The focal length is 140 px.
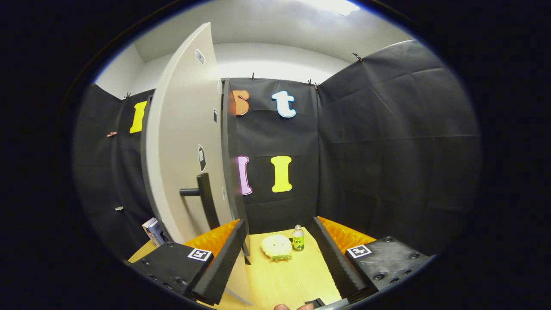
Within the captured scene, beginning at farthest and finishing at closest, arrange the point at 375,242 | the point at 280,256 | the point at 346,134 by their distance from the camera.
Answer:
the point at 346,134
the point at 280,256
the point at 375,242

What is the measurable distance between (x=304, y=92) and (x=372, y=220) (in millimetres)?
1236

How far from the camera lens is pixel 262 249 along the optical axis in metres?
0.682

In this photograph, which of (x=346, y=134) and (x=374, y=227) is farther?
(x=346, y=134)

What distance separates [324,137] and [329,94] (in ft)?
1.343

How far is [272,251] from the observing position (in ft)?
1.954

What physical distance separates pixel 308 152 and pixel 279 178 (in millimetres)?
329

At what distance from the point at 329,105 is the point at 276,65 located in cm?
67.6

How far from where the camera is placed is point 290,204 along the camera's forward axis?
1.098 metres

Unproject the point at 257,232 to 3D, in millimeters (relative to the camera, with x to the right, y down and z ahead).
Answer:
(-179, 690, 1029)

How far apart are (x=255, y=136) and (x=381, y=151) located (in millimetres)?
825

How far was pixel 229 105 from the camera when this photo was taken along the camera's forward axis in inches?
19.35

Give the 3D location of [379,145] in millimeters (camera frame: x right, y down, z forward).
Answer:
(544, -93, 624)

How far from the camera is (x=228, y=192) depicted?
0.463 meters

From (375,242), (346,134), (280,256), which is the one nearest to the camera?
(375,242)

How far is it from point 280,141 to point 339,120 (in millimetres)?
473

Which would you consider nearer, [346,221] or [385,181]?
[385,181]

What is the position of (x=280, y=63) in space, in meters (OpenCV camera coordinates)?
(0.017, -1.071, 1.052)

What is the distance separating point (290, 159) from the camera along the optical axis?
108.1 centimetres

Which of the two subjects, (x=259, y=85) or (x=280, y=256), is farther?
(x=259, y=85)

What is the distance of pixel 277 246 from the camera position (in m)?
0.625

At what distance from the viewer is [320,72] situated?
1149 millimetres

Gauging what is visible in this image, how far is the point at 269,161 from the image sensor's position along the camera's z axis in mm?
1036
